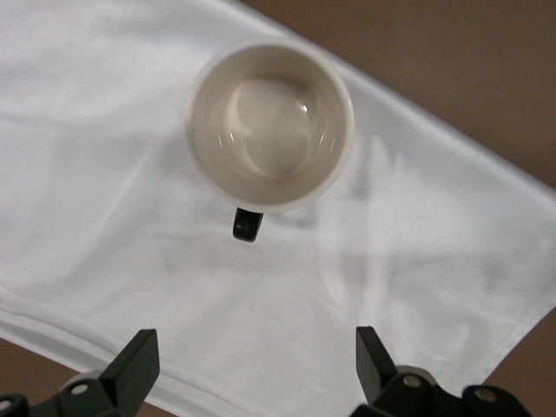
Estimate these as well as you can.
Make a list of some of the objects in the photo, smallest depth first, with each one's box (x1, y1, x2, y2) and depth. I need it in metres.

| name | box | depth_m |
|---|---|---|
| white mug | [185, 37, 354, 242] | 0.269 |
| white cloth | [0, 0, 556, 417] | 0.287 |

